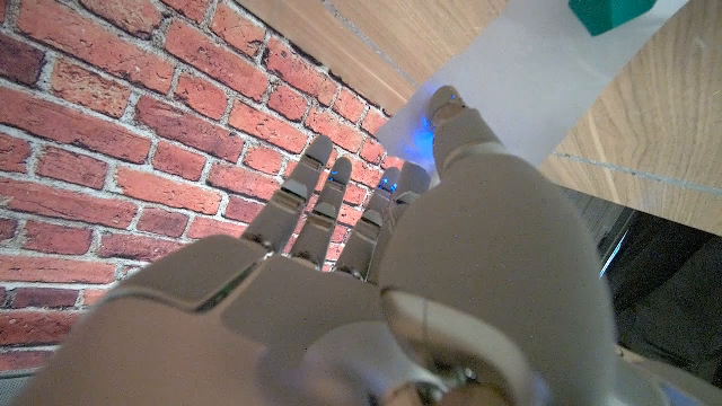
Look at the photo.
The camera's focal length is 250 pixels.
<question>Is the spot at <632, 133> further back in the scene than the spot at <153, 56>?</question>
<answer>No.</answer>
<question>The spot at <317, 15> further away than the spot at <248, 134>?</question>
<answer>No.</answer>
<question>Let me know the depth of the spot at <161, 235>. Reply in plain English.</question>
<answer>Somewhere near 54.8 centimetres.</answer>
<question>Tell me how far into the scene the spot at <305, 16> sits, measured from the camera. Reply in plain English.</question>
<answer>Depth: 25.7 centimetres.</answer>
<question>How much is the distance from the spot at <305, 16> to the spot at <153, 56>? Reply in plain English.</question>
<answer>Close to 36.8 centimetres.</answer>
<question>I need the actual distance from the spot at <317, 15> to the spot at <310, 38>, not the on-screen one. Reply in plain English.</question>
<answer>6.5 centimetres or so.</answer>
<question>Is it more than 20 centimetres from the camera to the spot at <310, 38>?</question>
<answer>Yes.</answer>
